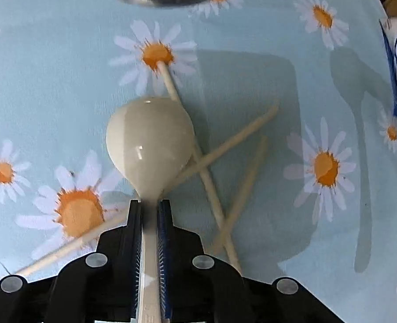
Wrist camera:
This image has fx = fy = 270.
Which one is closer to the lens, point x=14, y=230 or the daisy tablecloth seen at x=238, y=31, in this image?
Point x=14, y=230
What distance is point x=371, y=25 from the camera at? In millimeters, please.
214 millimeters
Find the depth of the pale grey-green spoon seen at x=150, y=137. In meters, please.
0.126 meters
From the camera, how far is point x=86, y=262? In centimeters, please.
7.6 centimeters
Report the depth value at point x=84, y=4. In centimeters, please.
15.3 centimeters
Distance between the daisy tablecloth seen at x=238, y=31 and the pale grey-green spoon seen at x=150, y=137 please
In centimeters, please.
10.5 centimeters
